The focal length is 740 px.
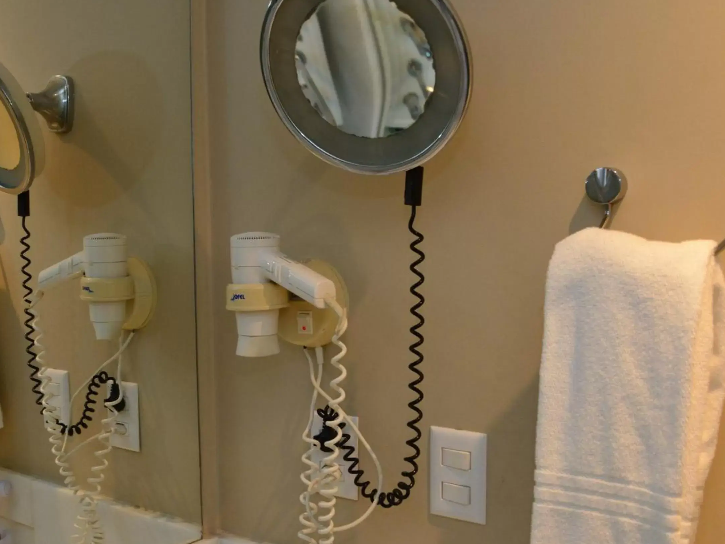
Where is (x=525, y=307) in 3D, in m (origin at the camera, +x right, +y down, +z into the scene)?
(0.20, 0.04, 0.90)

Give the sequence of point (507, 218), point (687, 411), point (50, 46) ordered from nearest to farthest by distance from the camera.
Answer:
point (687, 411) → point (507, 218) → point (50, 46)

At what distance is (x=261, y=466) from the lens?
1.14 meters

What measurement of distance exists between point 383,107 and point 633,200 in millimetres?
312

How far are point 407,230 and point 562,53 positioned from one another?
0.93 feet

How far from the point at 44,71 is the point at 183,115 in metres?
0.22

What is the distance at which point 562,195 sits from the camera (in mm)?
873

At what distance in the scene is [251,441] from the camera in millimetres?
1150

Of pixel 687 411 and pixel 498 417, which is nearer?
pixel 687 411

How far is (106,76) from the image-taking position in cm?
115

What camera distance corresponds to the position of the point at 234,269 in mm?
1013

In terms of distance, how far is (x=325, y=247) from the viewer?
1.06 m

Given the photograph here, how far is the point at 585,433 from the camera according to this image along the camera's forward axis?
0.77m

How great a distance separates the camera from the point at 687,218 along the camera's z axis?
81 cm

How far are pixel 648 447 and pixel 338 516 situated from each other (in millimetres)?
488

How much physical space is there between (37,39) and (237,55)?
0.95ft

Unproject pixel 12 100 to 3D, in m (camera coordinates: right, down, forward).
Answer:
(-0.49, -0.24, 1.02)

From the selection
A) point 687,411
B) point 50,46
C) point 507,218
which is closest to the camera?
point 687,411

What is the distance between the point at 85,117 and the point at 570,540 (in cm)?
90

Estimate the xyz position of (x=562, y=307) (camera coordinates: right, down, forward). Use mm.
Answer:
(207, 37, 778)

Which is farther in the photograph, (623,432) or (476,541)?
(476,541)

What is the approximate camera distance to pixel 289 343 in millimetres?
1091
